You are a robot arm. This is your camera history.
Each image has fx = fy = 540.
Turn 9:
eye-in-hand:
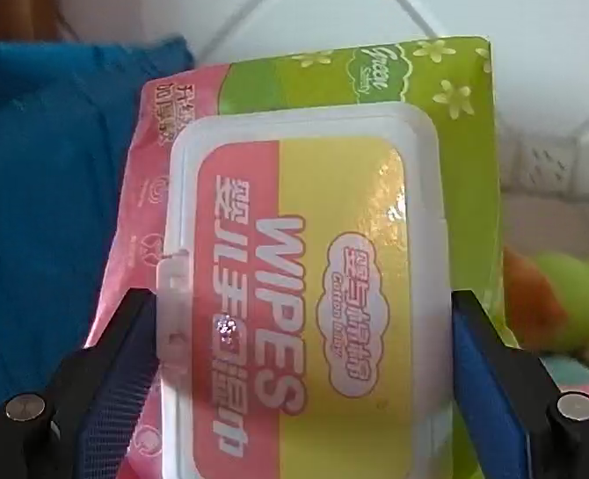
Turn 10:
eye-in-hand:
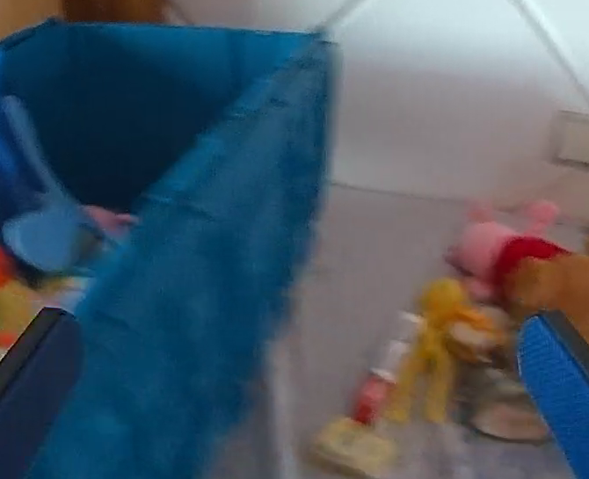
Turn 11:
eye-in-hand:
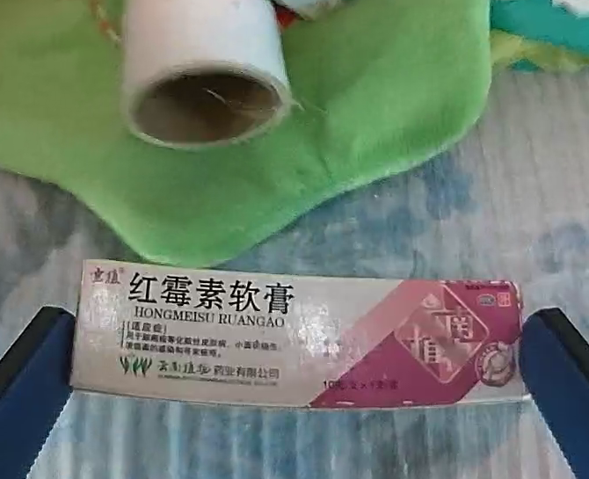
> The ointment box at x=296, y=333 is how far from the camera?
11.1 cm.
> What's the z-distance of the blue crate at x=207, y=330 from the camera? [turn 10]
36.6 cm.
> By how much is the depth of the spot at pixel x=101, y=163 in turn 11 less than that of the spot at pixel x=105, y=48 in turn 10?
50.0 cm.
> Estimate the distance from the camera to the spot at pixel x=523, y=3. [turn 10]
64.9 cm.
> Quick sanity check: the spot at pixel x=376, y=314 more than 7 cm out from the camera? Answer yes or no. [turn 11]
Yes.
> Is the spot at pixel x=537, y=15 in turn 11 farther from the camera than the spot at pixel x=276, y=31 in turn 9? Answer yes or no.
No.
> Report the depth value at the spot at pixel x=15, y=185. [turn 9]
32.3 cm.
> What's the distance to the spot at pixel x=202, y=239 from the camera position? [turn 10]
32.7 cm.
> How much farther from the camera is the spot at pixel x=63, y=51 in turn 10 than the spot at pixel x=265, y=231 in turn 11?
51.4 cm.
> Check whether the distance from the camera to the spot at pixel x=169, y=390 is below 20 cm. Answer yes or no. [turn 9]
Yes.
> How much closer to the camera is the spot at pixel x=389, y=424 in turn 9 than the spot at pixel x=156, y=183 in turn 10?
66.7 cm.
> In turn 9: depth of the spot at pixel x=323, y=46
71.4 cm.
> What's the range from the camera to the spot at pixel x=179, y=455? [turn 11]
14.9 cm.
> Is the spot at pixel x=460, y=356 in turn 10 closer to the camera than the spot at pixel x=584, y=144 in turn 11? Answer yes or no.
No.
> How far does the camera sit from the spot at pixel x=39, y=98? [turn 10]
65.5 cm.
